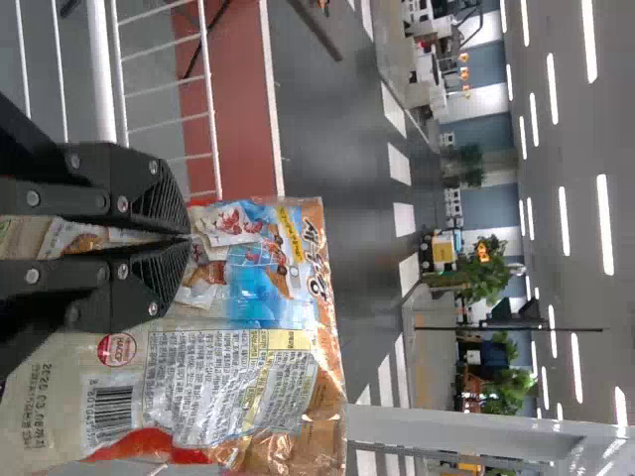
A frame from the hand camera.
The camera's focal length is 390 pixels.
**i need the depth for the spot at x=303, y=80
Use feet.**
Maybe 10.3 feet.

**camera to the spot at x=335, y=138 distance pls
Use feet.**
I'd say 12.1 feet.

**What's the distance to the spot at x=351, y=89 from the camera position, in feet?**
Close to 13.8 feet.

